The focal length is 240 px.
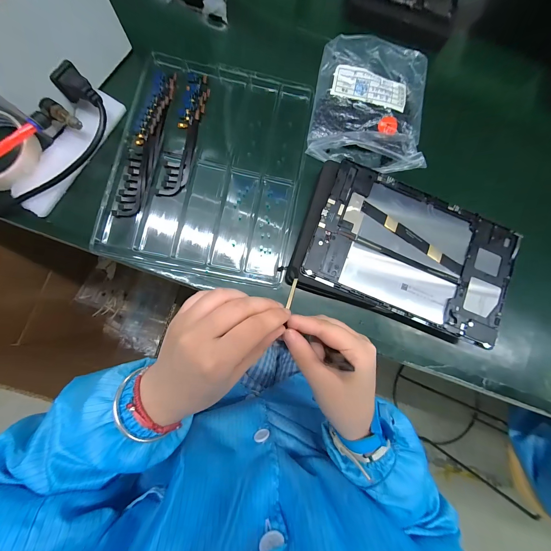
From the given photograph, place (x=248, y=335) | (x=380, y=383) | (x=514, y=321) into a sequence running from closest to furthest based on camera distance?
(x=248, y=335) → (x=514, y=321) → (x=380, y=383)

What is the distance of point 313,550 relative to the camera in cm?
18.3

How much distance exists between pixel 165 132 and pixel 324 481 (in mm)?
427

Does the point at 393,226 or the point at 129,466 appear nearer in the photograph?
the point at 129,466

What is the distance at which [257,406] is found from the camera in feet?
1.082

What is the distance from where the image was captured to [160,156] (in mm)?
285

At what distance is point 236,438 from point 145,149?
1.200ft

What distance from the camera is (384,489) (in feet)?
0.701

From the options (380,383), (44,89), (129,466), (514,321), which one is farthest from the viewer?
(380,383)

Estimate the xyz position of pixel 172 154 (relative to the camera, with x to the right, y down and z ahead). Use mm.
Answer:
(-124, -146, 287)

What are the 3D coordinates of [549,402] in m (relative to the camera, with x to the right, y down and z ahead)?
(0.338, 0.156, 0.294)

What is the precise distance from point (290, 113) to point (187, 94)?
131 mm

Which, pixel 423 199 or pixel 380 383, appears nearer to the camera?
pixel 423 199

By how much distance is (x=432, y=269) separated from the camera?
0.913 ft

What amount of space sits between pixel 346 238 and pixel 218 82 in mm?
258

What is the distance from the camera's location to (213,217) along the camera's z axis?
0.935ft

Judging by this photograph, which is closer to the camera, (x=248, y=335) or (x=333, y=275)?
(x=248, y=335)

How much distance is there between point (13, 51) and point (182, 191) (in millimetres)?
175

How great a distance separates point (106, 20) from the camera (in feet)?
0.864

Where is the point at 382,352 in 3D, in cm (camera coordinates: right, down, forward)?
(12.8, 9.2, 28.6)

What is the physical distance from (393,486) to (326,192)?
0.968 ft

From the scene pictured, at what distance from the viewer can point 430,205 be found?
0.287m

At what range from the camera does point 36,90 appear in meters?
0.242
